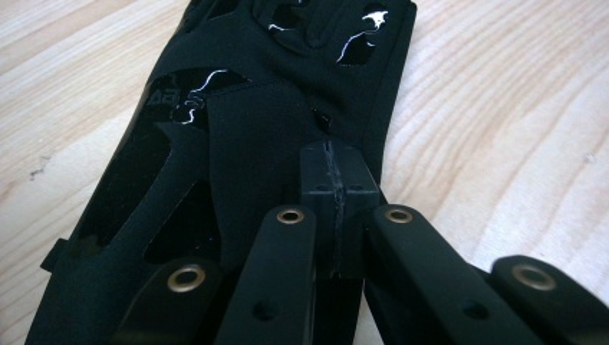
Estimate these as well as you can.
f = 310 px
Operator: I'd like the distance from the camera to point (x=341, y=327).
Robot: The z-distance from the camera to point (x=341, y=327) is 8.7 centimeters.
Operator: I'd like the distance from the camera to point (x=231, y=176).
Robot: The z-distance from the camera to point (x=231, y=176) is 9.9 centimeters.
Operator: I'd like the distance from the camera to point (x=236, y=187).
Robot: The z-distance from the camera to point (x=236, y=187) is 9.9 centimeters.
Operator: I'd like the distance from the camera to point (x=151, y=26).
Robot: The z-distance from the camera to point (x=151, y=26) is 14.6 centimeters.
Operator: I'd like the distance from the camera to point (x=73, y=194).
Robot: The z-distance from the camera to point (x=73, y=194) is 11.9 centimeters.
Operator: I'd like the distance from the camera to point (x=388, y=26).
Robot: The z-distance from the camera to point (x=388, y=26) is 12.3 centimeters.
